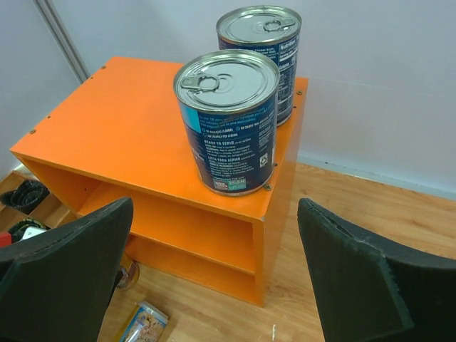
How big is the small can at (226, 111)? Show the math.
Actual size ≈ 13.5 cm
Edge pixels: (226, 50), (226, 194)
Apparent size = 194 - 50 = 144 px
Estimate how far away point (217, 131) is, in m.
0.213
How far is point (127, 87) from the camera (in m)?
0.429
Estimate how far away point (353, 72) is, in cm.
54.7
